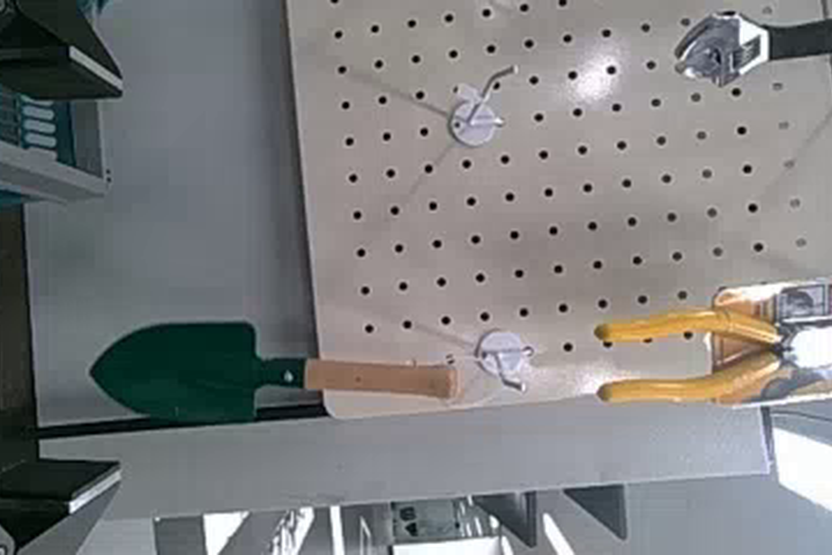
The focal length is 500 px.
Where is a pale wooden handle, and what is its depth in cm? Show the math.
Location: (343, 375)
Endpoints: (305, 376), (455, 383)
Apparent size = sqrt((455 - 305)^2 + (383 - 376)^2) = 150 px
Physical size: about 9.0 cm
Depth = focal length * physical size / apparent size = 500 * 9.0 / 150 = 30.0 cm
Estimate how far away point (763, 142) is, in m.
0.36
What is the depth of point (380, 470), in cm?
40.1
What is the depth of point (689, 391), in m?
0.28
